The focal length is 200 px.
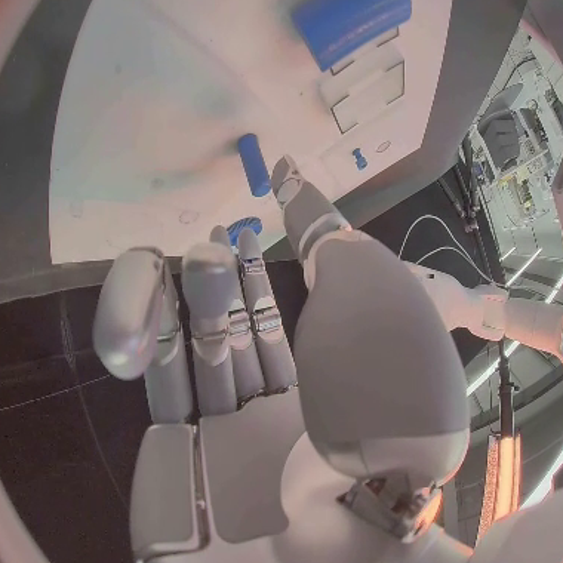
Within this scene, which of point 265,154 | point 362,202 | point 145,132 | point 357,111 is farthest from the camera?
point 362,202

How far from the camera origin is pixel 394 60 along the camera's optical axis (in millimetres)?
98

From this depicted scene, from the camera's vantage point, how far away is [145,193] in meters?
0.152

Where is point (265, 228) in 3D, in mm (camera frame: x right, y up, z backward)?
(-28, 74, -351)

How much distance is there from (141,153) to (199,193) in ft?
0.251

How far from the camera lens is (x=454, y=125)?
23.0 cm

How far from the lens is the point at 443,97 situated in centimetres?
16.0

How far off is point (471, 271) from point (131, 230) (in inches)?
36.78

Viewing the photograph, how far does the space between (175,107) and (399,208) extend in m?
0.756

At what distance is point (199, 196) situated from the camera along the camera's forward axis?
194mm

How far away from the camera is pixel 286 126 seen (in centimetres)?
15.6

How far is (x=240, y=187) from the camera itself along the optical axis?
21.3 centimetres

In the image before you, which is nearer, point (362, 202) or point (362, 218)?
point (362, 202)

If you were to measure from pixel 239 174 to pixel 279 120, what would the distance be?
63 mm

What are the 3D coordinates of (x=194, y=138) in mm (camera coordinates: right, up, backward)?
(-67, 85, -130)

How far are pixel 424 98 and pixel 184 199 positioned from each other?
287mm

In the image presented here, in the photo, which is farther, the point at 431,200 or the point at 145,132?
the point at 431,200

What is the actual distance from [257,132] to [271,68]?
0.051 m

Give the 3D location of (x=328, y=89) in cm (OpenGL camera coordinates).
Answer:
(3.2, 11.6, -12.1)

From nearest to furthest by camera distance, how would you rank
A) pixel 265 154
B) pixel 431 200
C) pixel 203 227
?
pixel 265 154, pixel 203 227, pixel 431 200

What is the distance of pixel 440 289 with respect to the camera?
319mm

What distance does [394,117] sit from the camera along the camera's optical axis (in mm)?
180

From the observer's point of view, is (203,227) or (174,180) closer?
(174,180)
